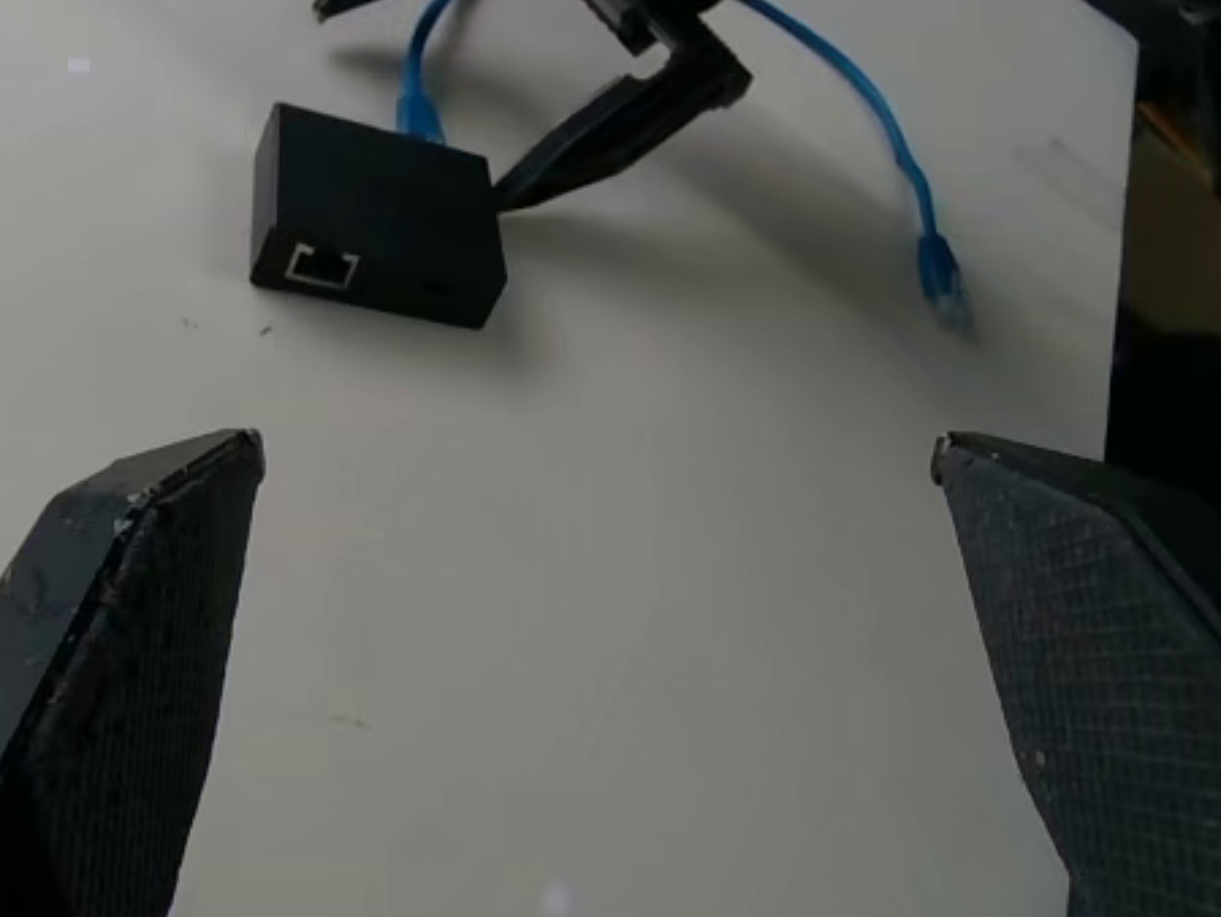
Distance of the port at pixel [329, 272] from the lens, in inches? 9.5
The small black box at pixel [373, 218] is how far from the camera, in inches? 9.7
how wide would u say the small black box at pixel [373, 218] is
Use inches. 2.3
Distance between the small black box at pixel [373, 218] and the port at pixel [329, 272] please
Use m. 0.017
